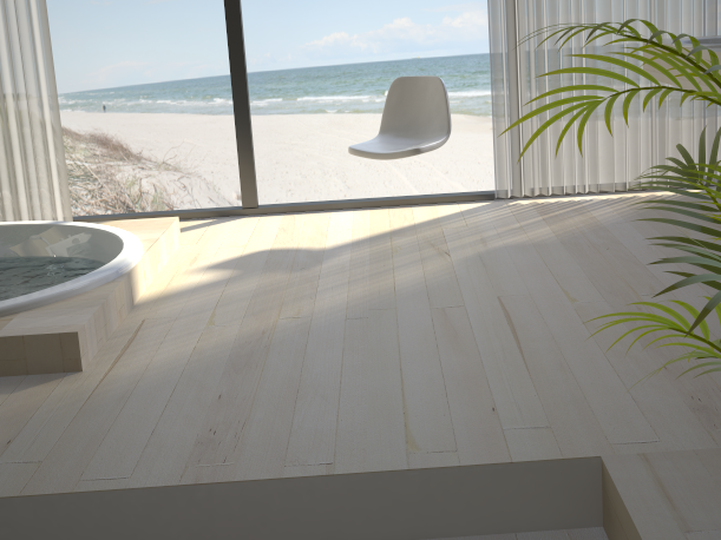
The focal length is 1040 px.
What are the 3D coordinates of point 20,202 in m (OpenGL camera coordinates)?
(-1.65, 0.33, -5.17)

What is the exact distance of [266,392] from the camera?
2921mm

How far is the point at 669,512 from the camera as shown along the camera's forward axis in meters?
2.11

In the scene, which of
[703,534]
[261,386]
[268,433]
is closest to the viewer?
[703,534]

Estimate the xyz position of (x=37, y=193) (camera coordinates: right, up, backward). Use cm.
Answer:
(-158, 38, -520)

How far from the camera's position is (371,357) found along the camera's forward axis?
3126 millimetres

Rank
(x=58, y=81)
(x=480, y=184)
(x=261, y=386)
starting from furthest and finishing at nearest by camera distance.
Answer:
(x=480, y=184), (x=58, y=81), (x=261, y=386)

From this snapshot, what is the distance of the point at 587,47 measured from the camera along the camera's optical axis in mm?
4989

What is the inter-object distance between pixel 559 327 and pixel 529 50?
2.10 m

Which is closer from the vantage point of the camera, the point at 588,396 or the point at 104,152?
the point at 588,396

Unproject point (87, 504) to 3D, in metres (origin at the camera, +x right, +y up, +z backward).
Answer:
(-0.61, -0.52, -2.41)

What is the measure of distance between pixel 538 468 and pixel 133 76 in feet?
43.8

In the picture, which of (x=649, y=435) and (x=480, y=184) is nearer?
(x=649, y=435)

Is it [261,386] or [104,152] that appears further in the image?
[104,152]

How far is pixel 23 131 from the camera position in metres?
5.08

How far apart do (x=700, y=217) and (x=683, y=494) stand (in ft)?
2.52

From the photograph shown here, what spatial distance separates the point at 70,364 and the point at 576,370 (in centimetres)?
149

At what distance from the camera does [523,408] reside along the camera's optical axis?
8.78 feet

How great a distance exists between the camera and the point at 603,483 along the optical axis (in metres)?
2.37

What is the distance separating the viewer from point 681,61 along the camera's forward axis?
1508mm

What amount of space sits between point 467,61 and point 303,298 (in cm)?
1186

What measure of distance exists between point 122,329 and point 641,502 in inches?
78.6

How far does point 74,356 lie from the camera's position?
318 cm
